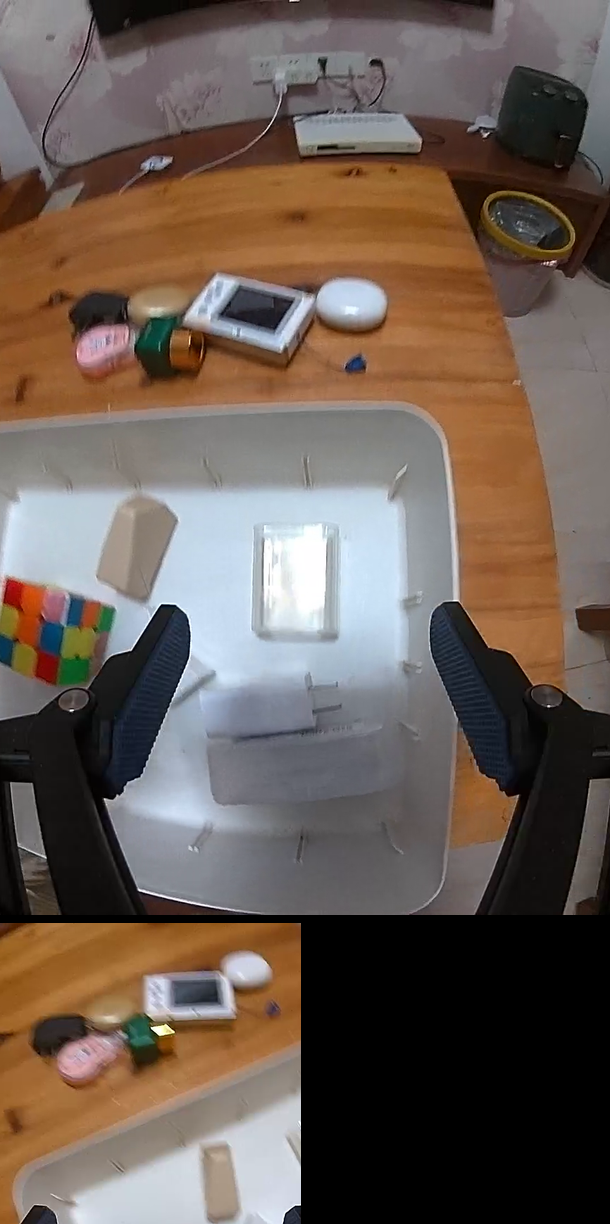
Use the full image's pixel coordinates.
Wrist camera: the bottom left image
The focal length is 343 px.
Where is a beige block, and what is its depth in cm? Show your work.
Pixel: (218, 1182)
Edge pixels: (202, 1184), (236, 1180)
Size in pixels = √((236 - 202)² + (1184 - 1180)²) = 34 px
Actual size ≈ 2.5 cm
Depth = focal length × actual size / size in pixels = 343 × 2.5 / 34 = 25.2 cm
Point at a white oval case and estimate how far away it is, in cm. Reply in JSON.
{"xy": [247, 970], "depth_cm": 33.2}
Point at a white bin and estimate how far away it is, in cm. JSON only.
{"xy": [109, 1159], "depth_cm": 25.6}
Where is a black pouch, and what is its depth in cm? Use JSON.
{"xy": [57, 1031], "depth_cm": 32.1}
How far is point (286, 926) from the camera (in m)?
0.378
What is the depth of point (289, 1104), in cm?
30.0
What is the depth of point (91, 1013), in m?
0.323
